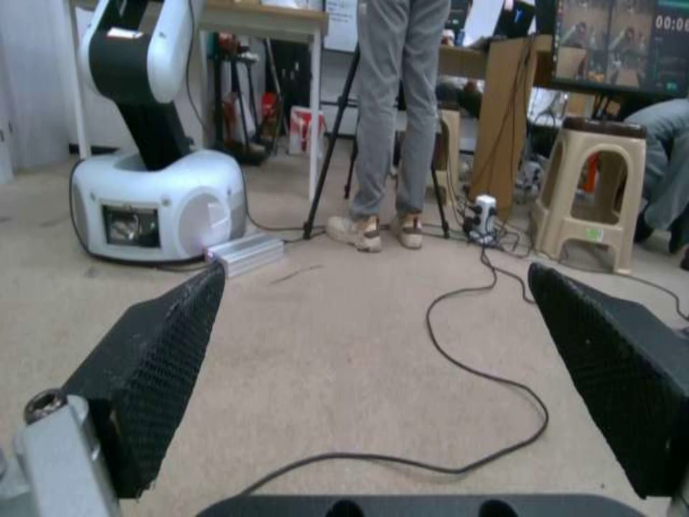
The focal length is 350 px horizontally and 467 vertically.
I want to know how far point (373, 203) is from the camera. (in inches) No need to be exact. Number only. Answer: 53
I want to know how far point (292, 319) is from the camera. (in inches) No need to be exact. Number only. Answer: 38
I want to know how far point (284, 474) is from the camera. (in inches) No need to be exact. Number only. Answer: 23
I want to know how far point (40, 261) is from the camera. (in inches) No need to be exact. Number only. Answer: 41
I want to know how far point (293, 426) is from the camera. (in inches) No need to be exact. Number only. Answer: 27
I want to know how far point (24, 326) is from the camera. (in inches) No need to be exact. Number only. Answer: 32
